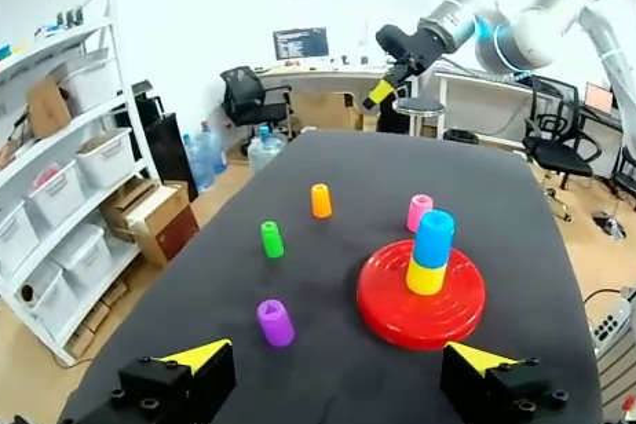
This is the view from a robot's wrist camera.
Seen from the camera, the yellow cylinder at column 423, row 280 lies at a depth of 35 cm.
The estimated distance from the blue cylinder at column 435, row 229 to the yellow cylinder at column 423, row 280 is 7 cm.
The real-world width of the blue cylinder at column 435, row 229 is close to 4 cm.
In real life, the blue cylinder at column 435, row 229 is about 7 cm long.
